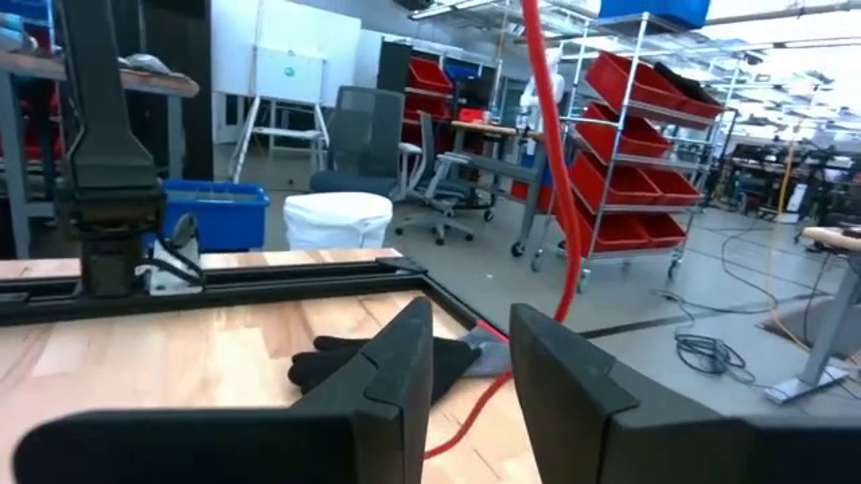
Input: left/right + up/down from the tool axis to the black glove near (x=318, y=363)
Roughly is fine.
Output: left: 11 cm / down: 18 cm
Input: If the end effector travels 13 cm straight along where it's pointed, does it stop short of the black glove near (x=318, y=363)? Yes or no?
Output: yes
